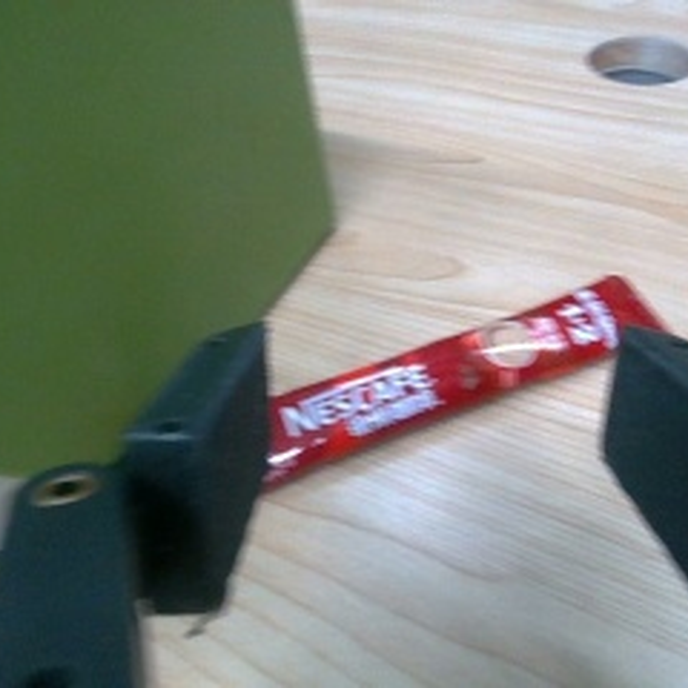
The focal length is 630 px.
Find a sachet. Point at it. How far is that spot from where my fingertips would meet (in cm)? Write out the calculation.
Where the fingertips would meet: at (426, 379), depth ~ 11.2 cm
Sachet: at (457, 376), depth ~ 17.0 cm
Ahead = object depth - fingertip depth = 17.0 - 11.2 = 5.8 cm
Right of the fingertips ~ 1.3 cm
Down from the fingertips ~ 0.3 cm
Straight-line distance = sqrt(ahead**2 + right**2 + down**2) = sqrt(5.8**2 + 1.3**2 + 0.3**2) = 6.0 cm
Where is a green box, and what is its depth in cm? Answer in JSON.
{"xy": [41, 216], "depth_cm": 12.3}
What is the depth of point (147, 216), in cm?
14.7
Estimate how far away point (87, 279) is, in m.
0.137
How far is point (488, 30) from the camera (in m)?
0.334
